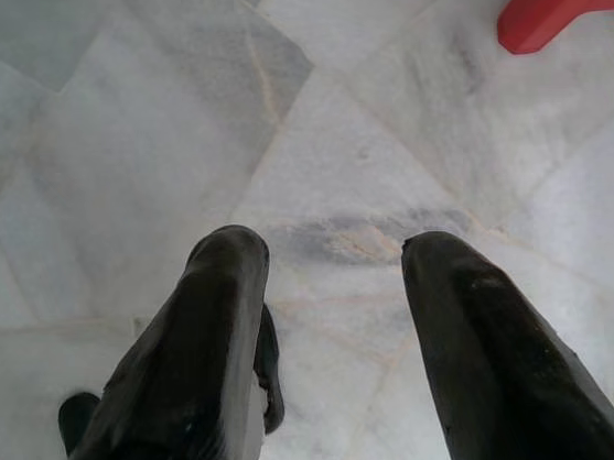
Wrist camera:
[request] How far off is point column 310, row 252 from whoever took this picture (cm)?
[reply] 65.7
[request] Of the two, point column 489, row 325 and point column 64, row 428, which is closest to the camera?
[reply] point column 489, row 325
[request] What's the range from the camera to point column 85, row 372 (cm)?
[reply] 67.3
